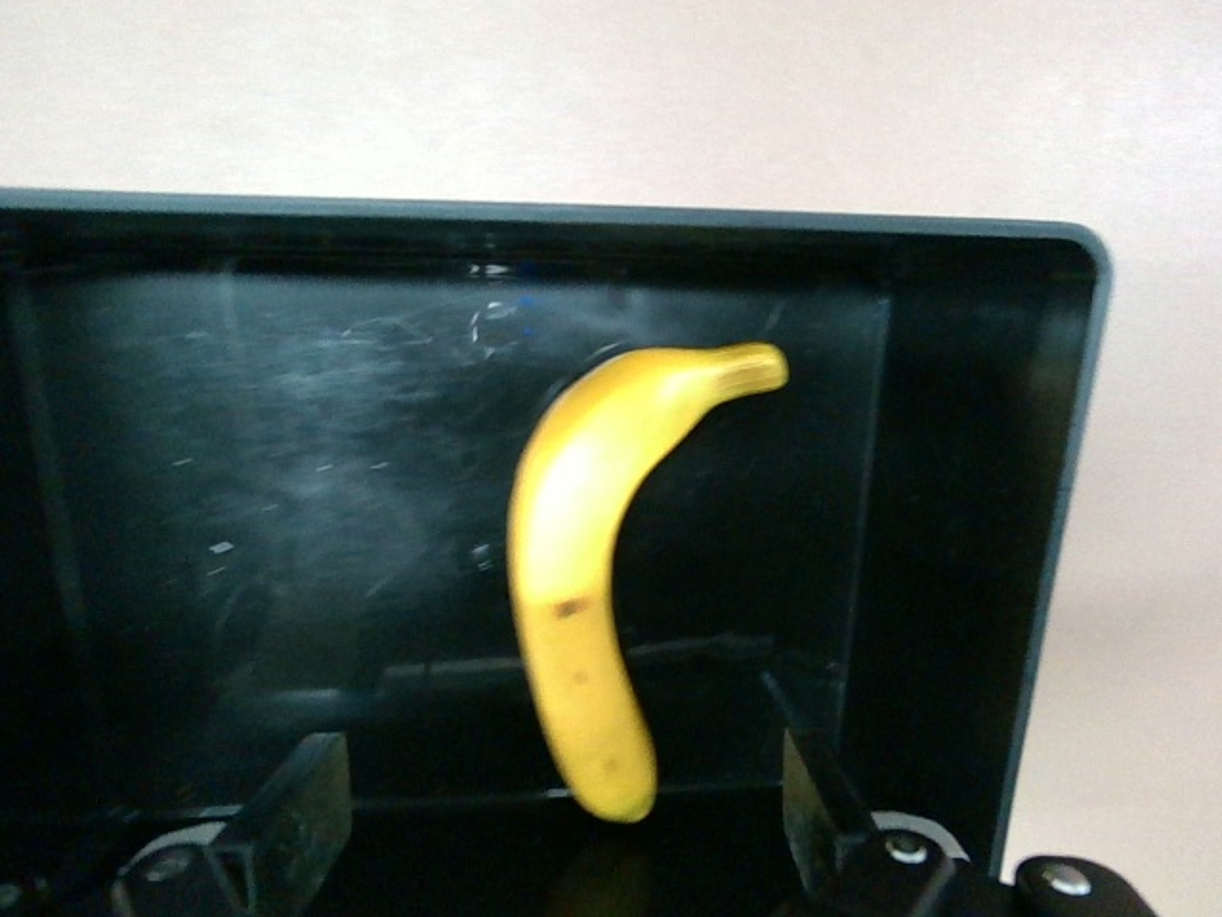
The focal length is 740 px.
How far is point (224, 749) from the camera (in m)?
0.292
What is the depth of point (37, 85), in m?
0.228
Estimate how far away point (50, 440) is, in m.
0.254
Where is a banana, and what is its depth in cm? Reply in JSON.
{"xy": [604, 434], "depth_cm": 24.3}
